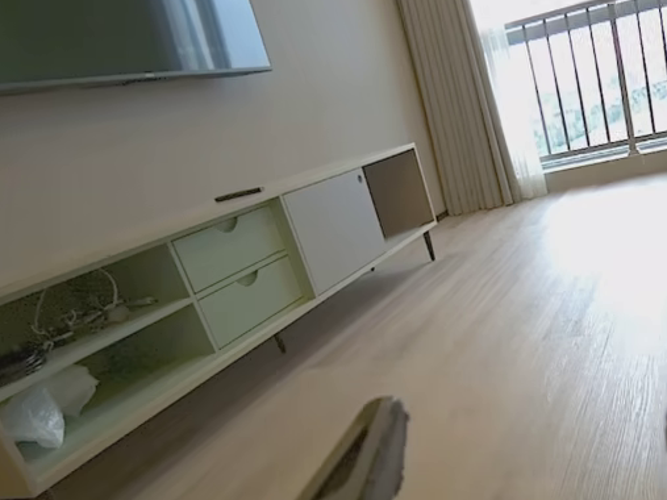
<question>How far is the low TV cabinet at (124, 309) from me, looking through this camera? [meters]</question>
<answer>Around 1.622 meters</answer>
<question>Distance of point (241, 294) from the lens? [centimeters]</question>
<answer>Around 180.2 centimeters</answer>
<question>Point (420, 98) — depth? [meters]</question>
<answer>Around 3.625 meters</answer>
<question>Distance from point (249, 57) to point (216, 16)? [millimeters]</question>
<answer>Around 156 millimeters</answer>
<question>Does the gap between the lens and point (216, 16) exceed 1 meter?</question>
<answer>Yes</answer>
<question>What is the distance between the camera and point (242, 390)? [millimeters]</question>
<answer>Around 1949 millimeters</answer>
